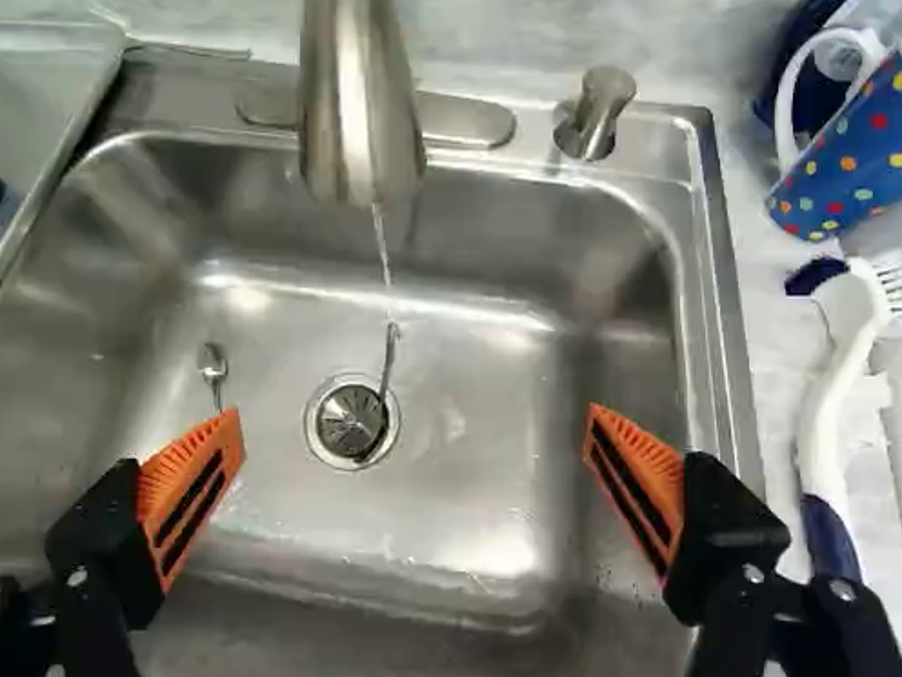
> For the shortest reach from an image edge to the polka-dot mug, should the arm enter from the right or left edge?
right
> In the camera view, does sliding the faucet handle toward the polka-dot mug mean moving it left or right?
right
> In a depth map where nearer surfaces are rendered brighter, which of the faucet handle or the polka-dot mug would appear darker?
the faucet handle
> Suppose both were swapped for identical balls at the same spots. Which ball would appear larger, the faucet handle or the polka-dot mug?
the polka-dot mug
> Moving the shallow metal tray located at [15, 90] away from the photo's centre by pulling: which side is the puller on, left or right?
left
